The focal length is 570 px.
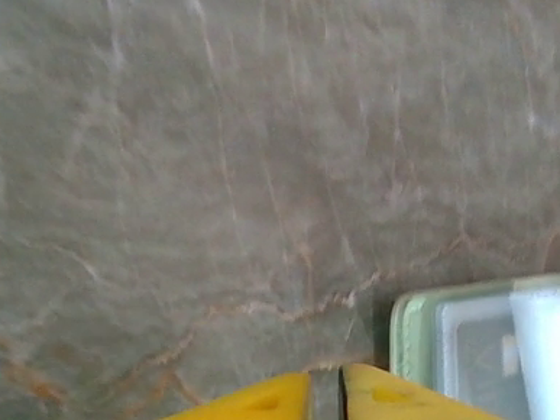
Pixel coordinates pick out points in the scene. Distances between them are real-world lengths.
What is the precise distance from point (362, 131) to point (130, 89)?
2.42 inches

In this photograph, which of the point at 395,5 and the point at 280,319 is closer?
the point at 280,319

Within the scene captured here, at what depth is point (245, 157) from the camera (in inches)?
4.88

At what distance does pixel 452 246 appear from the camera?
164mm

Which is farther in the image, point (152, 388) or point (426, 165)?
point (426, 165)

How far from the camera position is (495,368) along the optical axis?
153mm

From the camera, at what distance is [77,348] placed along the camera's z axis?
0.331 feet

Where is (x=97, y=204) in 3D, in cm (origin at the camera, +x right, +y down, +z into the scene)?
(-3.3, -0.1, 10.4)

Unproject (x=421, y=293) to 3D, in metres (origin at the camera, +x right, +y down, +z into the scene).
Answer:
(0.036, 0.021, 0.142)

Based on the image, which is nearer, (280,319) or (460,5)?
(280,319)

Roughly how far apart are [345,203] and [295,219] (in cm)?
1.6

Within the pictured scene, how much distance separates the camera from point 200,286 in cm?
11.5

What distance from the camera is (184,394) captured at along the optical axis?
0.11 meters

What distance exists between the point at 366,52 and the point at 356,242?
0.166 ft

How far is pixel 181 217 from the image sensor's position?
4.49 inches

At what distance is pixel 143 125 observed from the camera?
111 millimetres

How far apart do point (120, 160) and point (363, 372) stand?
0.190ft
